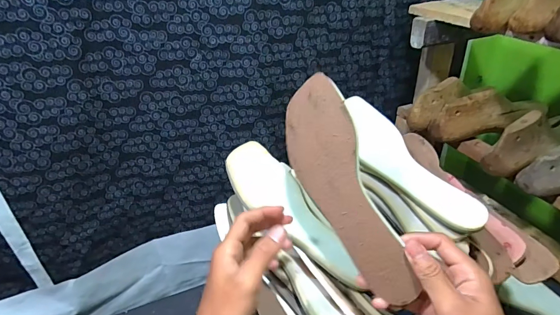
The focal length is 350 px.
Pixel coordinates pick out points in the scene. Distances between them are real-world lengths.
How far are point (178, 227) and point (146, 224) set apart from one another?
7.4 centimetres

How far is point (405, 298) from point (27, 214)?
65.0 cm

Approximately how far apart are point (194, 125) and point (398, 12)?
49.7 centimetres

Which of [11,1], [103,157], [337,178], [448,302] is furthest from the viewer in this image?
[103,157]

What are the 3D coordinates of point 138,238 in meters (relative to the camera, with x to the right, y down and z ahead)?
(-0.322, 0.183, 0.783)

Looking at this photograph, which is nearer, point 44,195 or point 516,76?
point 44,195

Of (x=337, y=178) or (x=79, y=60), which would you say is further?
(x=79, y=60)

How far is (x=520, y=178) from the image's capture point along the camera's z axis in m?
0.537

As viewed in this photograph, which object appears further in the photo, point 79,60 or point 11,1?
point 79,60

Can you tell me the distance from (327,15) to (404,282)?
55.4 centimetres

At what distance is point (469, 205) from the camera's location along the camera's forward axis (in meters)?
0.424

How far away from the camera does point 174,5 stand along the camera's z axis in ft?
1.925

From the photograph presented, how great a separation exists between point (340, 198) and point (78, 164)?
1.697ft

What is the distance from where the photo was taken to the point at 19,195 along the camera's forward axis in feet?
1.968

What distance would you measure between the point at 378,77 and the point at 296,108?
0.490m

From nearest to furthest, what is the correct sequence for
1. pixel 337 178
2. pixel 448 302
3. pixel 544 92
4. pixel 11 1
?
pixel 448 302 → pixel 337 178 → pixel 11 1 → pixel 544 92

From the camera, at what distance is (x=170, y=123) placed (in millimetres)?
684

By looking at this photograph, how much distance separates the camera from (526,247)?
1.584 feet

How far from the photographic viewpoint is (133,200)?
2.407ft

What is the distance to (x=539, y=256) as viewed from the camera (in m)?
0.473

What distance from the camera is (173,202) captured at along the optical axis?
0.779 meters

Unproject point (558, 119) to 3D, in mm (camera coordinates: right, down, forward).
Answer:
(521, -71, 673)

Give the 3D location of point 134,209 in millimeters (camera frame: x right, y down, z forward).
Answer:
(-314, 111, 743)
